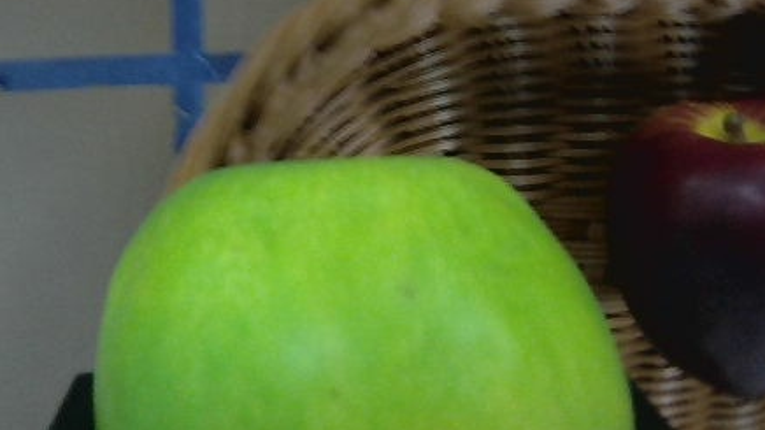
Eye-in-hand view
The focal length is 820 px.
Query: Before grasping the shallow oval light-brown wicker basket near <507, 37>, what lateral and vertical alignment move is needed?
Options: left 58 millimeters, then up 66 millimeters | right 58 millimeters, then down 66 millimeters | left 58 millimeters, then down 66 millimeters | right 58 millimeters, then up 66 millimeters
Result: right 58 millimeters, then up 66 millimeters
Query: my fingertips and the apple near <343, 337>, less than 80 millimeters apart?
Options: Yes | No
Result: Yes
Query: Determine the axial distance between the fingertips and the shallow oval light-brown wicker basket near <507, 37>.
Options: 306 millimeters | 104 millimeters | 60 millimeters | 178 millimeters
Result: 104 millimeters
